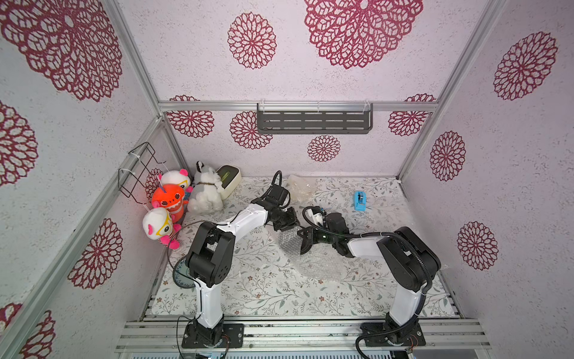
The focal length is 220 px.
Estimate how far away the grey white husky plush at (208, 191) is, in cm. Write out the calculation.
True size ~ 20.8 cm
Edges: (203, 213), (212, 169)
Size in pixels = sqrt((212 - 203)**2 + (213 - 169)**2) = 45 px
Distance = focal length * true size / size in pixels = 220 * 20.8 / 45 = 101.7 cm
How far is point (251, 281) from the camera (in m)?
0.881
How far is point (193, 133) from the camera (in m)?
1.066
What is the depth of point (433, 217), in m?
1.034
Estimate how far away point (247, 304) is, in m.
0.827
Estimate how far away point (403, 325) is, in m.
0.624
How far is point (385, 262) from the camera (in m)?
0.554
